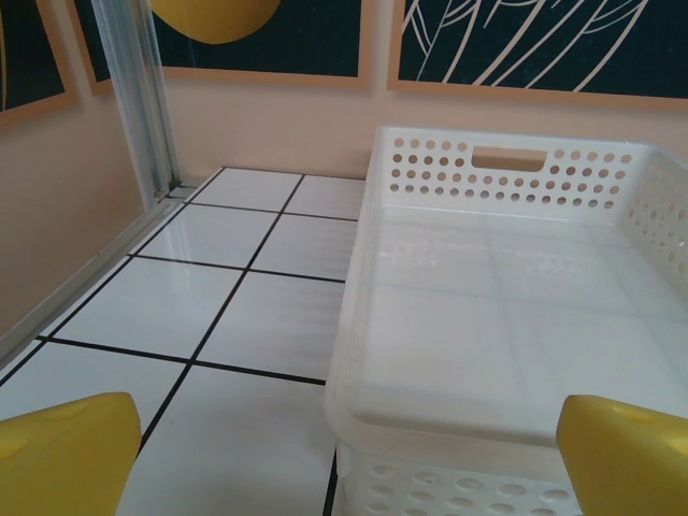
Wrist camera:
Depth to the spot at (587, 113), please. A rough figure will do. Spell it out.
forty-three centimetres

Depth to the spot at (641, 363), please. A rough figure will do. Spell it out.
twenty-six centimetres

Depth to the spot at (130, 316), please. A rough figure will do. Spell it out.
twenty-nine centimetres

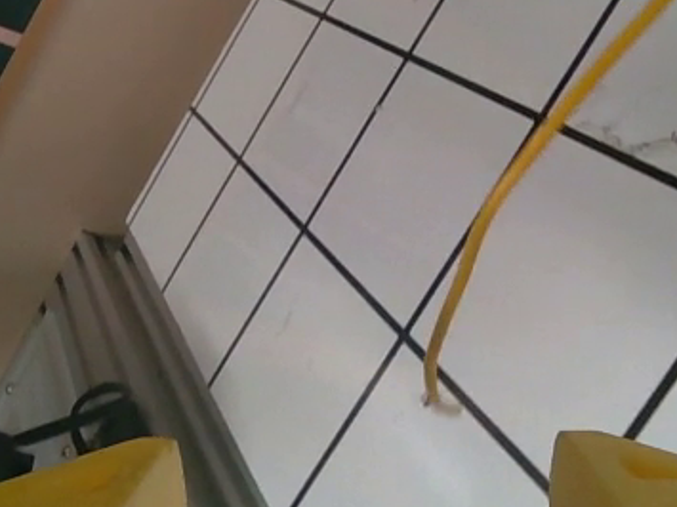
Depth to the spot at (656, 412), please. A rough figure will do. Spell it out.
twenty-two centimetres

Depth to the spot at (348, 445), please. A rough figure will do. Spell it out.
thirty-one centimetres

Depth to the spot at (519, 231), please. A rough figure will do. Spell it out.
twenty-seven centimetres

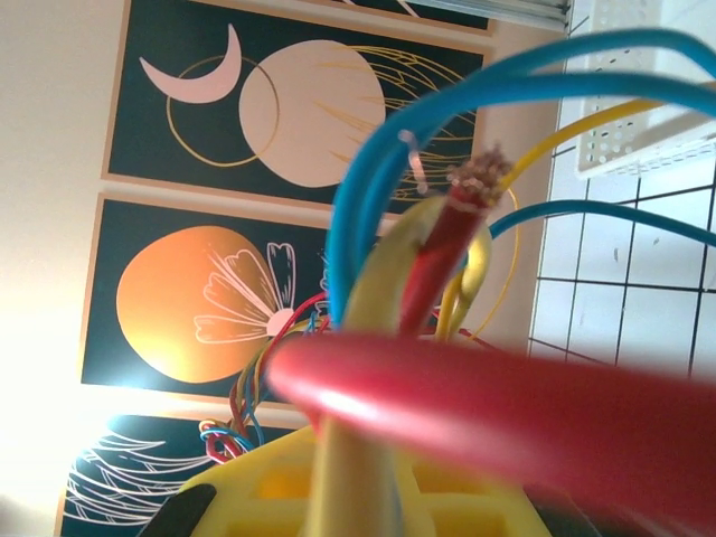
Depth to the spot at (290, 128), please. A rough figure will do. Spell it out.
seventy-five centimetres

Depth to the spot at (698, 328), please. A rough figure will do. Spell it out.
forty-one centimetres

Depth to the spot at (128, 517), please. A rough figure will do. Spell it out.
seventy-two centimetres

